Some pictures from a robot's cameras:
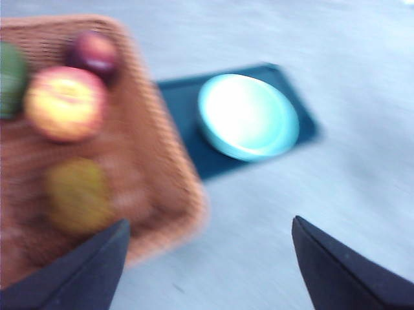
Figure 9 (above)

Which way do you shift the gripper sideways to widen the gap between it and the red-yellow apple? right
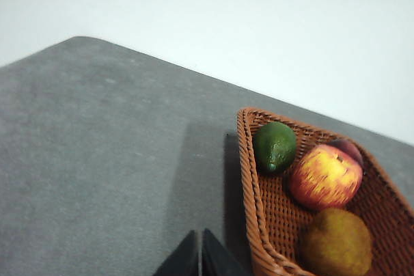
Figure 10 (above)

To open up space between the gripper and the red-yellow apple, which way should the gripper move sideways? left
